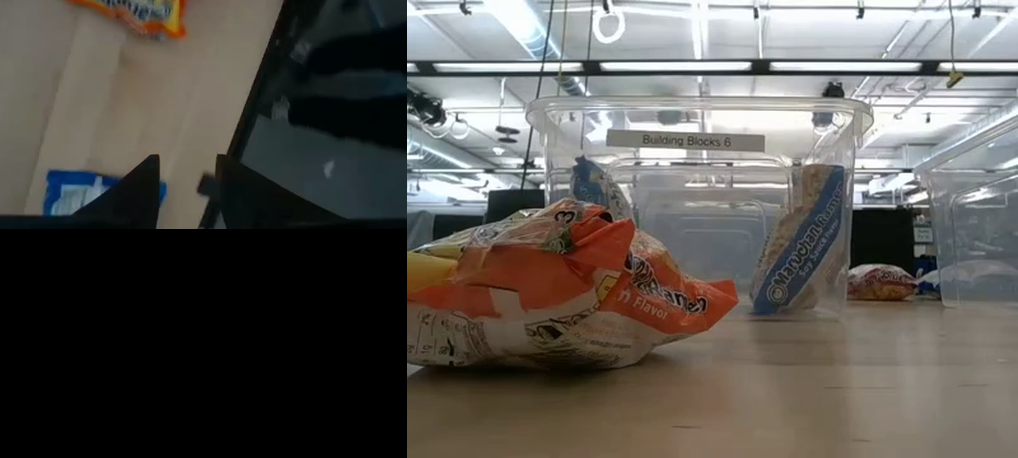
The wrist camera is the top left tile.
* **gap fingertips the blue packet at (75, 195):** 7.1 inches.
